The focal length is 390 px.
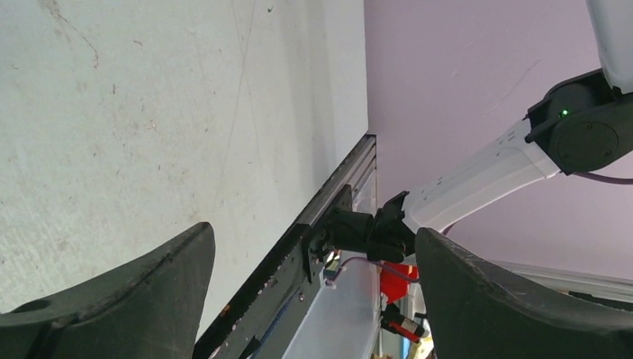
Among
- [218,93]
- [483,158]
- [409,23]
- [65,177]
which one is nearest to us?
[65,177]

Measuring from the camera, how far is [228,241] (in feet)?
1.209

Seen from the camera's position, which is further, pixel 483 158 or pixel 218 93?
pixel 483 158

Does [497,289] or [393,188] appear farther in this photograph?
[393,188]

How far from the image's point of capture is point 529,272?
858mm

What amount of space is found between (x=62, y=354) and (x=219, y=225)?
0.296m

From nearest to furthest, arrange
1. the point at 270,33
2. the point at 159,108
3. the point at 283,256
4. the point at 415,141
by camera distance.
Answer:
the point at 159,108 → the point at 270,33 → the point at 283,256 → the point at 415,141

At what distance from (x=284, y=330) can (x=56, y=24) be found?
0.412m

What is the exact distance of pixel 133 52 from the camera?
0.822 ft

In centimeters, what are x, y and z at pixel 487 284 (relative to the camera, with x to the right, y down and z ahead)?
(3.9, 2.4, 8.8)

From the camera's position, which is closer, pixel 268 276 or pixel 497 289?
pixel 497 289

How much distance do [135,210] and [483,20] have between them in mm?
671

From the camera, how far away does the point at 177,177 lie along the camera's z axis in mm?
298

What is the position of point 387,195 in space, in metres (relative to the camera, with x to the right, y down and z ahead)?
(0.168, 0.038, 0.915)

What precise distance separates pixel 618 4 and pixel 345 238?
41.4 cm

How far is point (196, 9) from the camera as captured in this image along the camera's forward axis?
0.302 meters

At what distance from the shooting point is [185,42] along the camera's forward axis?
29.5 centimetres

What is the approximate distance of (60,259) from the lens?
0.705 feet

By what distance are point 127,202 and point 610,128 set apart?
0.410 meters

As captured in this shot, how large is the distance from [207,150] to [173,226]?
71mm

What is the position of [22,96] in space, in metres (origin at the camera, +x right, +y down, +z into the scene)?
(-0.145, -0.040, 0.191)

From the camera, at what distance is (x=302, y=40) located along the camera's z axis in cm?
48.7

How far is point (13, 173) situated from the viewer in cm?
18.9
